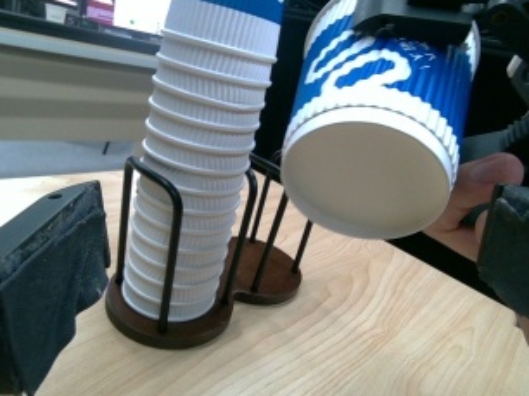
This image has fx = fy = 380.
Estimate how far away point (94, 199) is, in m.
0.09
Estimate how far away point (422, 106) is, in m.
0.11
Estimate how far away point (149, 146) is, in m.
0.25
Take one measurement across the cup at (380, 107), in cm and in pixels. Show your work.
Physical size ≈ 7.1 cm
Edges: (353, 235), (396, 38)
Size in the image = √((396 − 353)² + (235 − 38)²) = 202 px
